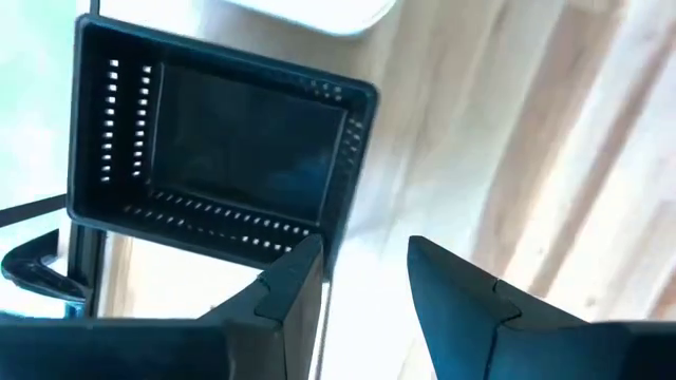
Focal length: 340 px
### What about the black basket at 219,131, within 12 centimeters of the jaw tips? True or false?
False.

